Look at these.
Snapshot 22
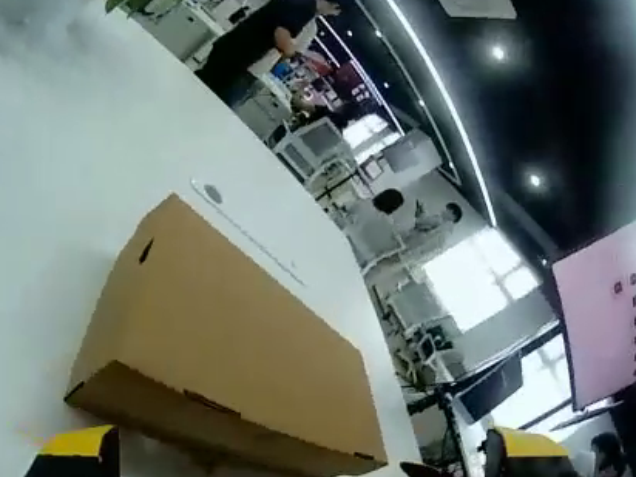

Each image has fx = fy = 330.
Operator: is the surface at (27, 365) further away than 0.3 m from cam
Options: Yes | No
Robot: No
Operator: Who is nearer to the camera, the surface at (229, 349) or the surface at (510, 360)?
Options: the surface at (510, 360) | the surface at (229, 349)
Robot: the surface at (229, 349)
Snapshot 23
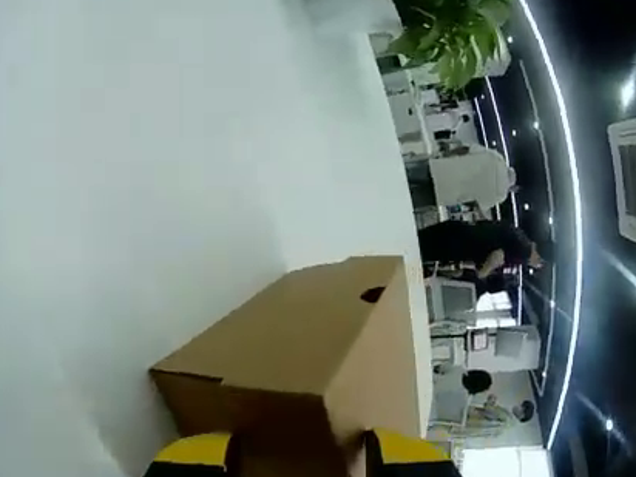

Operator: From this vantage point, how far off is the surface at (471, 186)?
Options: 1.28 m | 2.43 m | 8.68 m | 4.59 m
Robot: 2.43 m
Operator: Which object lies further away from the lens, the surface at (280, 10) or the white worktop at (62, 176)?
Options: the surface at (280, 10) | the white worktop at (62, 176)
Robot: the surface at (280, 10)
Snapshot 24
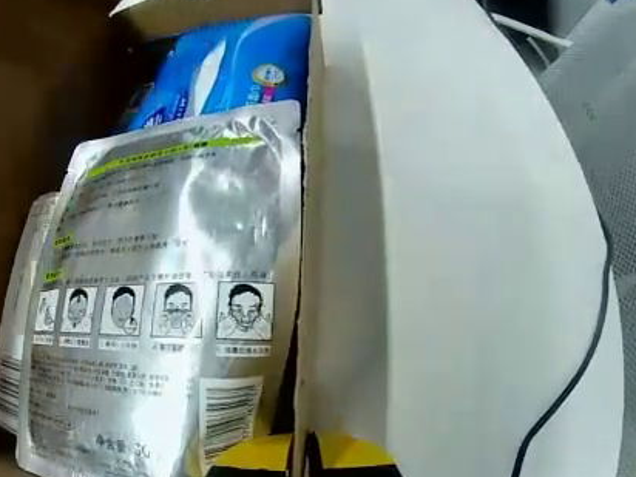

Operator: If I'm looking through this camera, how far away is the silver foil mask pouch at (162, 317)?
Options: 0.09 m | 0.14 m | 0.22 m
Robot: 0.09 m
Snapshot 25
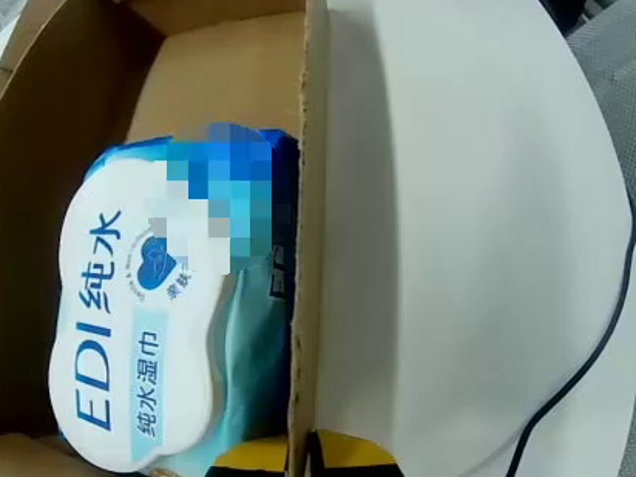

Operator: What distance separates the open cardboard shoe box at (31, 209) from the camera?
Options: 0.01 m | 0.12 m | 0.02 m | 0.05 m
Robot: 0.12 m
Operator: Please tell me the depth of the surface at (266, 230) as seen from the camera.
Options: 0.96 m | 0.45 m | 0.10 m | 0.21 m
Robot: 0.10 m
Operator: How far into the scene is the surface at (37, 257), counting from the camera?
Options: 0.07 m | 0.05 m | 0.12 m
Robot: 0.12 m
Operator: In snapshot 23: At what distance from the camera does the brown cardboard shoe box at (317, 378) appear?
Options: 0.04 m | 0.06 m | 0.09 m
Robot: 0.09 m
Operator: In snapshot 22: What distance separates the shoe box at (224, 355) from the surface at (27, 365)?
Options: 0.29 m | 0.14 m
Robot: 0.14 m
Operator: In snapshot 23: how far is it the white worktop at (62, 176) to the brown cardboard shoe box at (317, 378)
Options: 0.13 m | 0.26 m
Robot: 0.13 m
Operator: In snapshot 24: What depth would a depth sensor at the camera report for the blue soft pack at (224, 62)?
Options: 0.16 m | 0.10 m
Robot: 0.16 m
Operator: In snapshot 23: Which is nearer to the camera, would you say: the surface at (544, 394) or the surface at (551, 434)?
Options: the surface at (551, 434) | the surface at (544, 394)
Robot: the surface at (551, 434)
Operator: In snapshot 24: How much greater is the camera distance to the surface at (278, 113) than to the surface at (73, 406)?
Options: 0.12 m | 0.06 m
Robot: 0.06 m
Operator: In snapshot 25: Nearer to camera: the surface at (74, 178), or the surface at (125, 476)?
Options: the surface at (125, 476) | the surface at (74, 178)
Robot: the surface at (125, 476)
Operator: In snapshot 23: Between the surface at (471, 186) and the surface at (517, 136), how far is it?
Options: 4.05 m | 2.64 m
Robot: 4.05 m
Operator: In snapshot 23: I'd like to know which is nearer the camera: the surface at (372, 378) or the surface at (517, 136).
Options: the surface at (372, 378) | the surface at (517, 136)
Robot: the surface at (372, 378)
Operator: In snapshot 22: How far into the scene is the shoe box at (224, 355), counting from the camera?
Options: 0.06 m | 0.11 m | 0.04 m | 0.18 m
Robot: 0.18 m
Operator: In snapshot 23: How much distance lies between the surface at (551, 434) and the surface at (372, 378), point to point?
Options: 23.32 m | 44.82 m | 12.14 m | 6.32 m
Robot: 6.32 m
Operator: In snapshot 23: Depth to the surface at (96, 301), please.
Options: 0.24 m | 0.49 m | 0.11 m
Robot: 0.11 m
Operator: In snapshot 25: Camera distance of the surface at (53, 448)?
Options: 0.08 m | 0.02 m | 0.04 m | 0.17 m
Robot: 0.08 m
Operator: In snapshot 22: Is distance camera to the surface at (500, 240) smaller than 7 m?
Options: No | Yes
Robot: Yes
